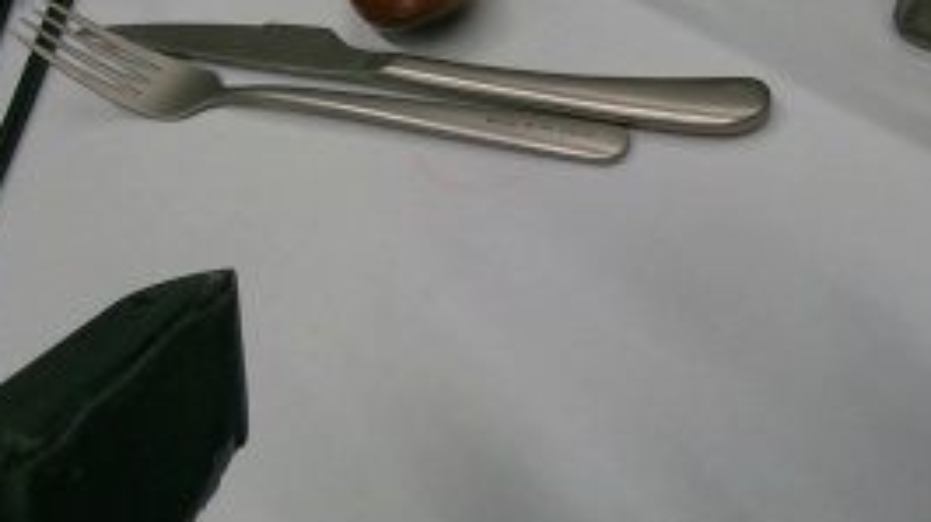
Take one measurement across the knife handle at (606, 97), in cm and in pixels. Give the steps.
Physical span ~ 9.8 cm
Endpoints: (413, 86), (769, 108)
Span in pixels = sqrt((769 - 413)**2 + (108 - 86)**2) = 357 px
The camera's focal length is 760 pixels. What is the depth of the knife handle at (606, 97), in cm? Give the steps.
Distance = focal length * physical span / span in pixels = 760 * 9.8 / 357 = 20.9 cm
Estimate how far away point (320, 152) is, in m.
0.215
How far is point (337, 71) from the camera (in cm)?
22.8
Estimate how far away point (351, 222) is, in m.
0.196
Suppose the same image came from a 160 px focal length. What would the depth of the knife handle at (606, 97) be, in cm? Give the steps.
Distance = focal length * physical span / span in pixels = 160 * 9.8 / 357 = 4.4 cm
